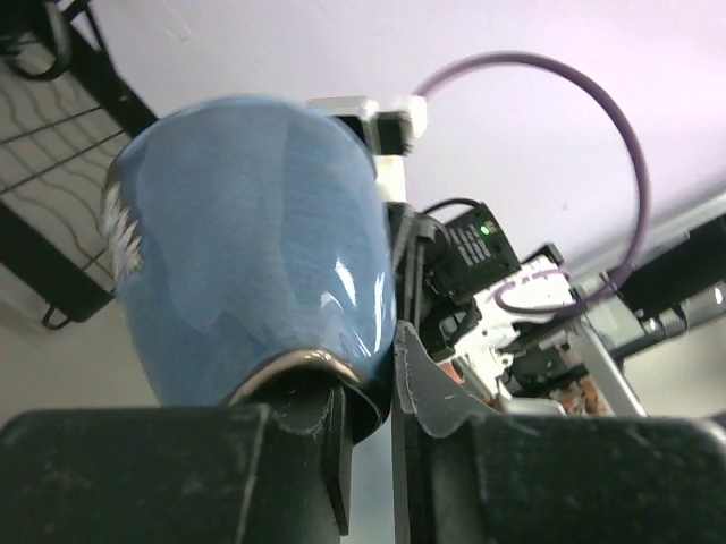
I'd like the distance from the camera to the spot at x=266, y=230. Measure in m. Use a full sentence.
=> Seen from the camera, the spot at x=266, y=230 lies at a depth of 0.109 meters.
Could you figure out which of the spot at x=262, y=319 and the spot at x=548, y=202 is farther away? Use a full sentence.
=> When the spot at x=262, y=319 and the spot at x=548, y=202 are compared by camera distance, the farther is the spot at x=548, y=202.
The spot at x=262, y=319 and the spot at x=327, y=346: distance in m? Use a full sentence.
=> As the crow flies, the spot at x=262, y=319 to the spot at x=327, y=346 is 0.016 meters.
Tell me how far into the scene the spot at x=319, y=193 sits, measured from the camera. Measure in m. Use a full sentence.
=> Looking through the camera, the spot at x=319, y=193 is about 0.119 meters away.
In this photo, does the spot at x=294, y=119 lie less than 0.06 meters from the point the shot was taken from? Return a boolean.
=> false
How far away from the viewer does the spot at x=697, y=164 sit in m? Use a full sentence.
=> Seen from the camera, the spot at x=697, y=164 lies at a depth of 0.706 meters.
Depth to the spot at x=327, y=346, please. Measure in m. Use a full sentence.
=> From the viewpoint of this photo, the spot at x=327, y=346 is 0.102 meters away.
